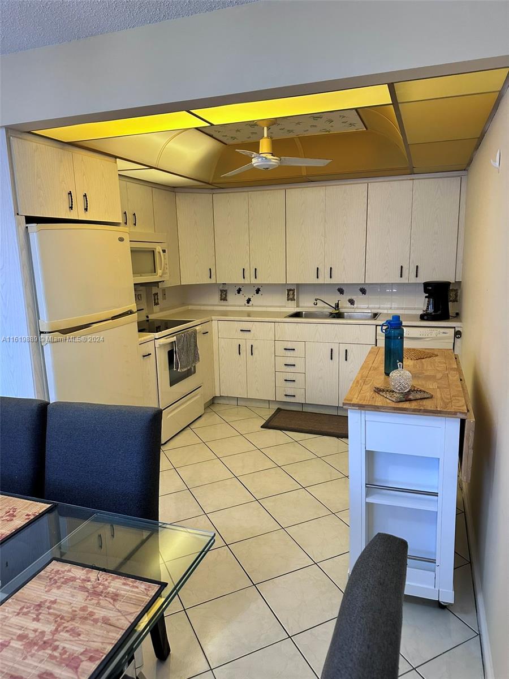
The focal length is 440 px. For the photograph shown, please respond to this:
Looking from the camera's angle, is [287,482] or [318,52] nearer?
[318,52]

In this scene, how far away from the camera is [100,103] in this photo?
6.87 feet

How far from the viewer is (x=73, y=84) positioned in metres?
2.14

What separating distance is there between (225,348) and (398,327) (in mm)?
2681

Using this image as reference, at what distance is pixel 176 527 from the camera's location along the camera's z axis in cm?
145

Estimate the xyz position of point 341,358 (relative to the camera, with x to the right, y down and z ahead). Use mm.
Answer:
(835, 181, 4227)

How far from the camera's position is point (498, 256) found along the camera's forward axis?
6.23ft

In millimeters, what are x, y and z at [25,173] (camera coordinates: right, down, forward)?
(-1280, -929, 2475)

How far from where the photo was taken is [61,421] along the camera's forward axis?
1771mm

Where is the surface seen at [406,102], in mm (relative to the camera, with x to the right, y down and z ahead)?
(717, -1116, 2080)

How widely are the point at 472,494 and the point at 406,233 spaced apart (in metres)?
2.52

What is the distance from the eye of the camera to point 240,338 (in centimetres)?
459

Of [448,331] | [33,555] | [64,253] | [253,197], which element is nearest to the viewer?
[33,555]

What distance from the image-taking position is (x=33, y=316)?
102 inches

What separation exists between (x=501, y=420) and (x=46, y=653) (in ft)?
5.26

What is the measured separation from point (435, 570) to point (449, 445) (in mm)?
590

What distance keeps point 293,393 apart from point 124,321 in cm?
196

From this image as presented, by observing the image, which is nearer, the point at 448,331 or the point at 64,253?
the point at 64,253

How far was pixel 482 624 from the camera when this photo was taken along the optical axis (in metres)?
1.82

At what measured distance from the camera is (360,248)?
4.33m

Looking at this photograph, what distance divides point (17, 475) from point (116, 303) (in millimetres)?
1609

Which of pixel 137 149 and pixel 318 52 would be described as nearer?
pixel 318 52

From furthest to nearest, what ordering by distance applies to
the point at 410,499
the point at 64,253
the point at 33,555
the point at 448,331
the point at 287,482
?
the point at 448,331, the point at 287,482, the point at 64,253, the point at 410,499, the point at 33,555
